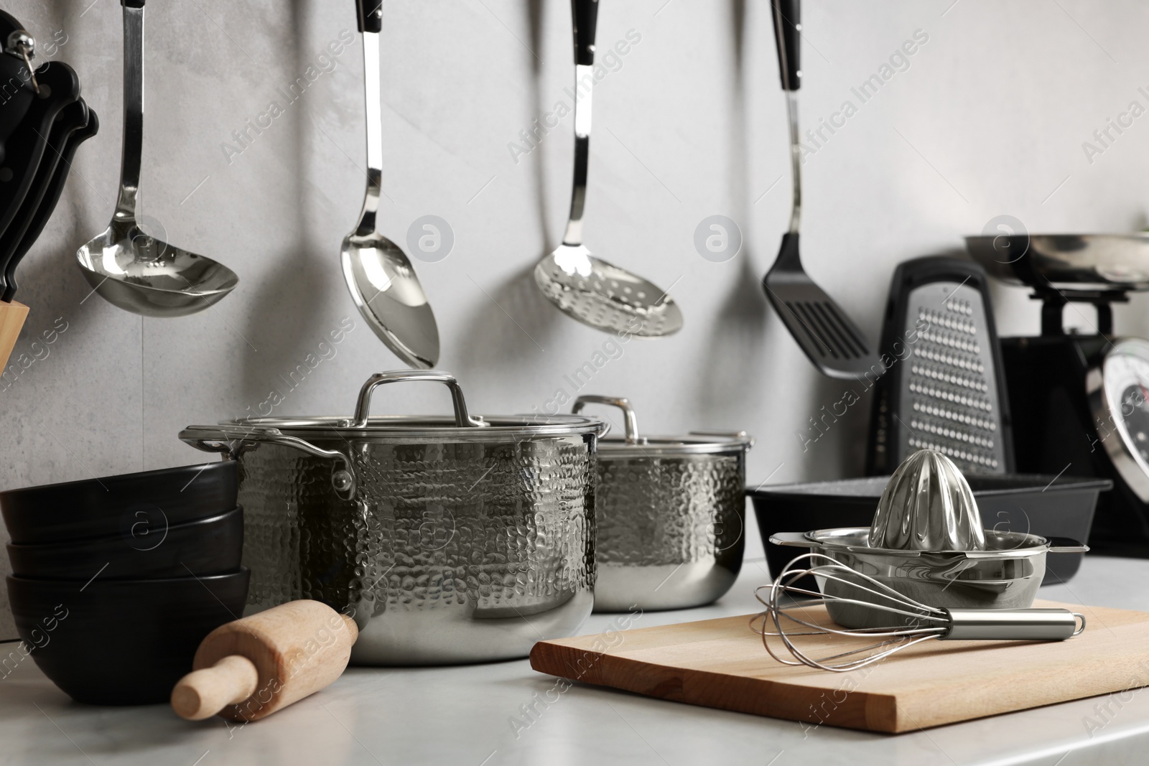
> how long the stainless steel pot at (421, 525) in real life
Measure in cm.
Around 24.5 cm long.
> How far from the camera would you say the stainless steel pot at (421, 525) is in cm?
The camera is 97.5 cm from the stainless steel pot at (421, 525).
